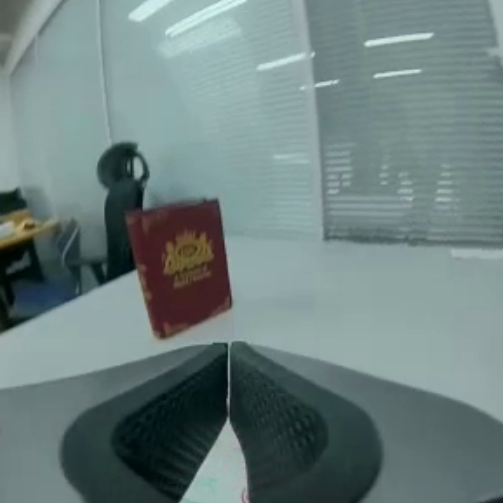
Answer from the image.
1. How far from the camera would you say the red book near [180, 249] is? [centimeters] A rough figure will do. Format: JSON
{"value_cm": 43}
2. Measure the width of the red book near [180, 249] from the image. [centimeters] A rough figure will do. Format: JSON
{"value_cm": 16}
